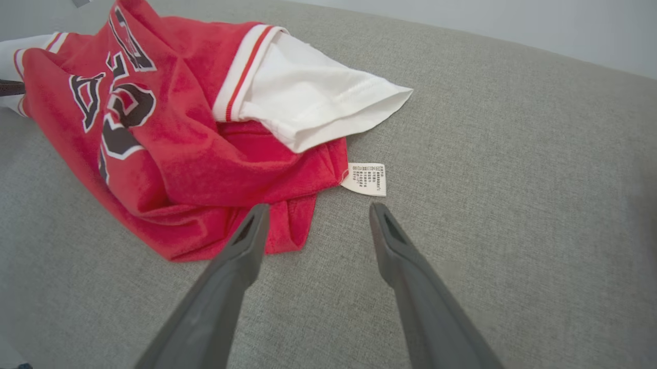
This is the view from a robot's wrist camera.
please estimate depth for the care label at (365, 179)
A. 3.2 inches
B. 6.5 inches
B
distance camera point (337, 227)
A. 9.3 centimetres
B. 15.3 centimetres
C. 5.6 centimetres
B
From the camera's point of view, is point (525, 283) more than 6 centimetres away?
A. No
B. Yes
B
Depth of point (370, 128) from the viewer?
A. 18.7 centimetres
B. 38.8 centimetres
A
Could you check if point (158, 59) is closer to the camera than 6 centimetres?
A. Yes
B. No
B
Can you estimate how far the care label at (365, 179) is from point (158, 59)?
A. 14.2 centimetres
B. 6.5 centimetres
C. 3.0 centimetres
A
